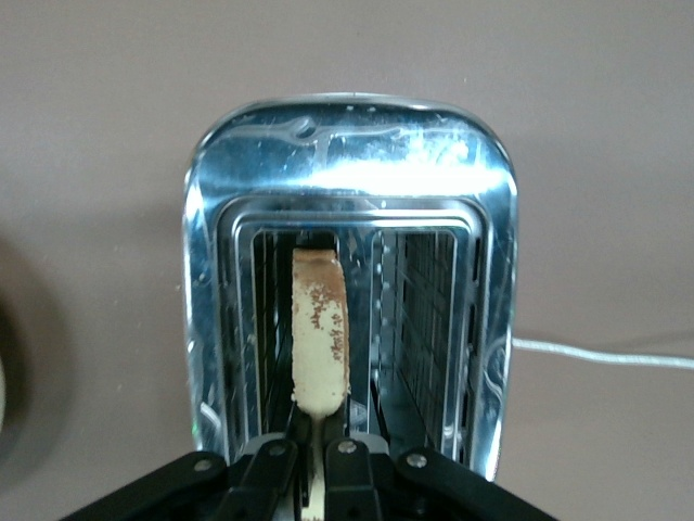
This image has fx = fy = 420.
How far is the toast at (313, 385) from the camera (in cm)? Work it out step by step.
Physical span ~ 1.9 cm
Opposite edges: (294, 385), (348, 385)
Span in the image = 348 - 294 = 54 px
Distance from the camera = focal length * physical span / span in the image = 420 * 1.9 / 54 = 14.8 cm
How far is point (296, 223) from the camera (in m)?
0.179
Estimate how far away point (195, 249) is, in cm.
17.9
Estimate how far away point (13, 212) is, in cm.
34.0
